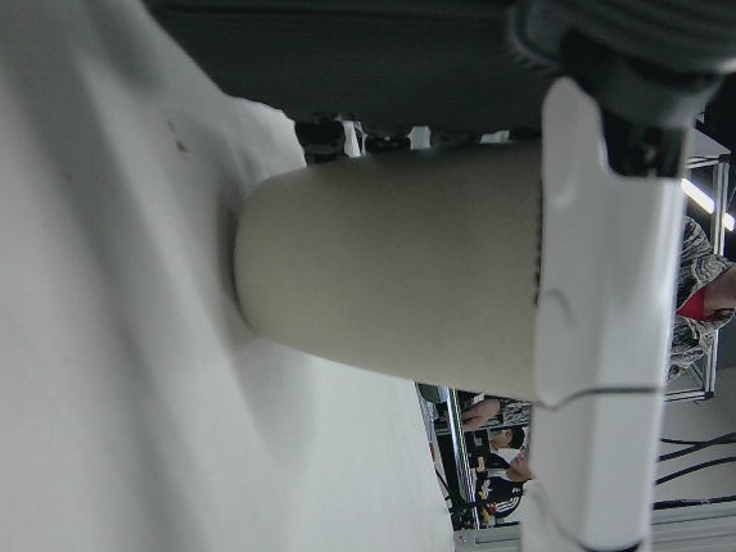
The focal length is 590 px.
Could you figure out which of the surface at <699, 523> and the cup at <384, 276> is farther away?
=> surface at <699, 523>
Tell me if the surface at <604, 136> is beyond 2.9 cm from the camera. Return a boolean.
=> True
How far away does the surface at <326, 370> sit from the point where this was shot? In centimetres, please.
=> 27.1
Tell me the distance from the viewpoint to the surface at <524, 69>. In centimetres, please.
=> 8.1
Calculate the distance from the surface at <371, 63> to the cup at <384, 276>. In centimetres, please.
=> 6.7
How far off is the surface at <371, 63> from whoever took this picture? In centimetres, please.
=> 8.4
